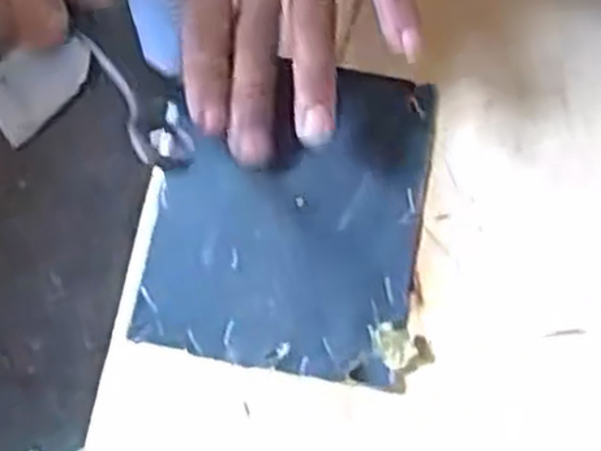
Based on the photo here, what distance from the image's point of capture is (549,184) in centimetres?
41.6

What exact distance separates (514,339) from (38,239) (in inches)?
24.70

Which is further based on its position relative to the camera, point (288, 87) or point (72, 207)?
point (72, 207)

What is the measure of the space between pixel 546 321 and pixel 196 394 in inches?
5.89

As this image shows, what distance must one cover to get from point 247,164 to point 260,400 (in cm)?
9.9

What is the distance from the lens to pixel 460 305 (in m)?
0.401

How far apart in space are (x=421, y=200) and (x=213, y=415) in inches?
5.01

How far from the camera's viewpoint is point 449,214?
409mm

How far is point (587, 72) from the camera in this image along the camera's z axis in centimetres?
43.1

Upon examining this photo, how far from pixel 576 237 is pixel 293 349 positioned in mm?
132

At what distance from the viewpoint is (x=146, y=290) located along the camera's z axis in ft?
1.301

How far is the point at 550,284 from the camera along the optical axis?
1.328ft

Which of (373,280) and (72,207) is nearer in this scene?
(373,280)

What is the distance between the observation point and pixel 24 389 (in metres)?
0.895

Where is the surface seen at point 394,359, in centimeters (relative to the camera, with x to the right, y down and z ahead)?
(3.8, 5.4, 39.3)

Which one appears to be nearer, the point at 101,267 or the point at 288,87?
the point at 288,87

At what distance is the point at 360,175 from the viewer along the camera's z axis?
1.352ft

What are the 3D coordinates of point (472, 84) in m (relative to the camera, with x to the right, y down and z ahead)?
(0.079, -0.066, 0.431)

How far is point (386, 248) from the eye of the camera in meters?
0.405

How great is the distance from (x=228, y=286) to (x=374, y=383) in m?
0.072

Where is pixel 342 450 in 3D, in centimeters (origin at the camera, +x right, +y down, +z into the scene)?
(1.6, 9.0, 38.6)
